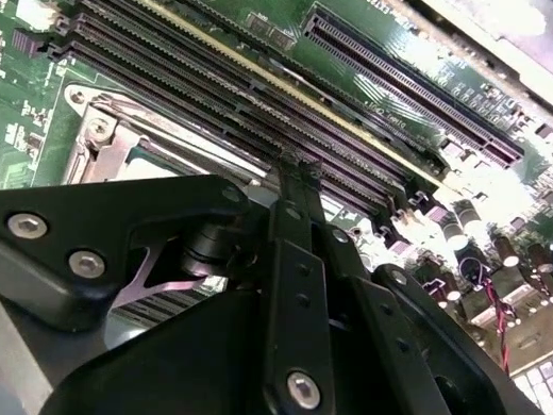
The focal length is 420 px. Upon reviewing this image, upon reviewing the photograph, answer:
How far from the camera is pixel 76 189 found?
0.275 ft

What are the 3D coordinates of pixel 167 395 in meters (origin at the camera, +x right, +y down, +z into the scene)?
(-0.016, 0.027, 0.059)

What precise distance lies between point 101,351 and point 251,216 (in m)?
0.06

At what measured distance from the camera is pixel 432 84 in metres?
0.15

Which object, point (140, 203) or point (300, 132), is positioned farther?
point (300, 132)

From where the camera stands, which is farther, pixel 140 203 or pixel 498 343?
pixel 498 343

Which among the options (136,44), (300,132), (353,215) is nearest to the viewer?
(136,44)

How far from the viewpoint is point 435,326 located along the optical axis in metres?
0.10

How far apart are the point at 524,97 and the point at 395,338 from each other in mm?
50

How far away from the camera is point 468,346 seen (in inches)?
3.93

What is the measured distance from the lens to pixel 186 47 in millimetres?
139

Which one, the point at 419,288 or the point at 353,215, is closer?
the point at 419,288

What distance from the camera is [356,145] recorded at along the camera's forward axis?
0.16 meters

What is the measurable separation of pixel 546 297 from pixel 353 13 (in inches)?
5.66

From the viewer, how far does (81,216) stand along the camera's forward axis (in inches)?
3.09

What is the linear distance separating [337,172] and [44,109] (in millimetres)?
116

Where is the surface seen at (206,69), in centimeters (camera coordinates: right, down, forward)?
(-2.4, -4.8, 14.5)

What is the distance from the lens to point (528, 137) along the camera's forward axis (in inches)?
6.20

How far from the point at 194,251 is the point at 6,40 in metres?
0.11

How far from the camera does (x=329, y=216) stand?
182 millimetres

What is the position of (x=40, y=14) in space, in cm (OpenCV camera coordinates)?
(-6.9, -5.7, 12.0)

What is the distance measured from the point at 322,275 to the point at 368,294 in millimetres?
11

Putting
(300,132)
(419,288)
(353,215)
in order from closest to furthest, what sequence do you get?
(419,288), (300,132), (353,215)
